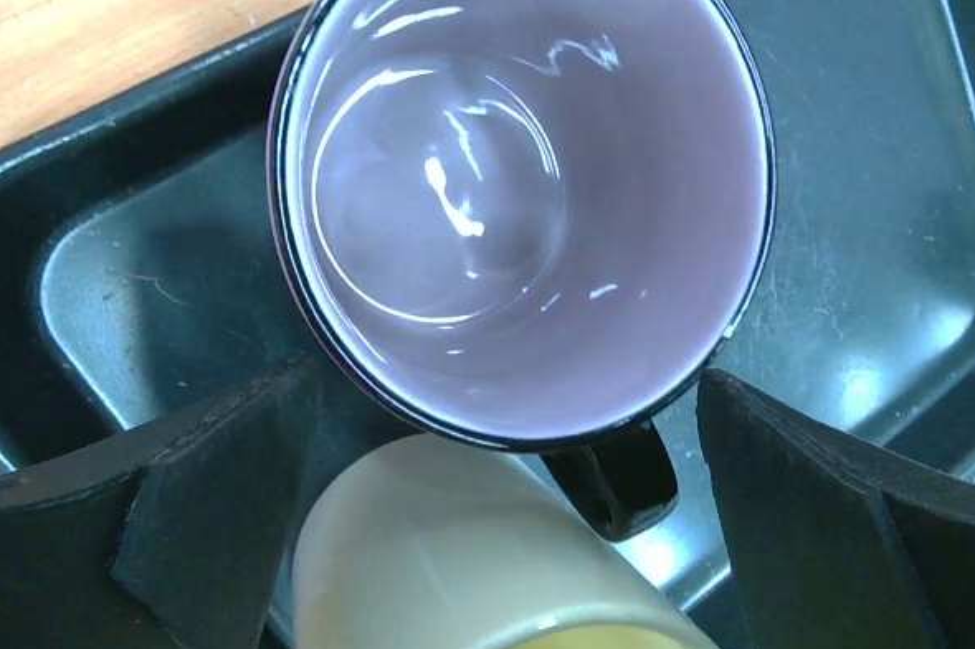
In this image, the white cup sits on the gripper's left.
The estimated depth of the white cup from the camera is 12.4cm.
